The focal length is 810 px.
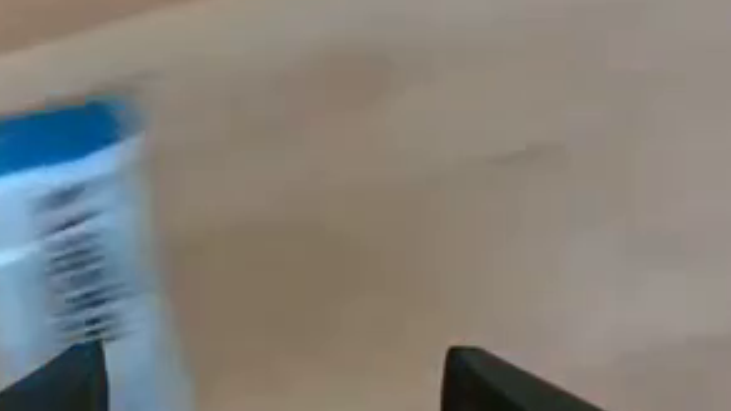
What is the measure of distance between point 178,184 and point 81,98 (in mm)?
25

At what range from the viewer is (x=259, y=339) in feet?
0.517

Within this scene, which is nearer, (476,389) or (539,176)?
(476,389)

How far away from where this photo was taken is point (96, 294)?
0.481 ft

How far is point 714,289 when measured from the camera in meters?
0.170

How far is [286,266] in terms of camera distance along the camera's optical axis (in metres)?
0.158

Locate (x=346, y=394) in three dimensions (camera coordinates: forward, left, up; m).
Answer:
(0.160, 0.004, -0.037)

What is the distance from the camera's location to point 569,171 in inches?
6.52

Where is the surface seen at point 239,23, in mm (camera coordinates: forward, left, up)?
(155, 25, 35)

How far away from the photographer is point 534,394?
9.3cm

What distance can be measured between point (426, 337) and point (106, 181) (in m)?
0.069

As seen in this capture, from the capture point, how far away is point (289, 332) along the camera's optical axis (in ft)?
0.520

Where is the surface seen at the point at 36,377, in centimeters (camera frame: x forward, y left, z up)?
(8.6, 3.7, -1.9)

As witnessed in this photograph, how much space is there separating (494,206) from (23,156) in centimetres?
9.0

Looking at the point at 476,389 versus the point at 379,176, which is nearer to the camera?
the point at 476,389

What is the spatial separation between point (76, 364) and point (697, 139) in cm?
12.7

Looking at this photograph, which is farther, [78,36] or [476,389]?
[78,36]

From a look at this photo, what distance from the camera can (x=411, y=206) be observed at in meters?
0.161

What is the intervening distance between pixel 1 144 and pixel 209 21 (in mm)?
46

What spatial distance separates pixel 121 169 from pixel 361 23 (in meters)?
0.054

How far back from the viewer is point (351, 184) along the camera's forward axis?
15.9 cm
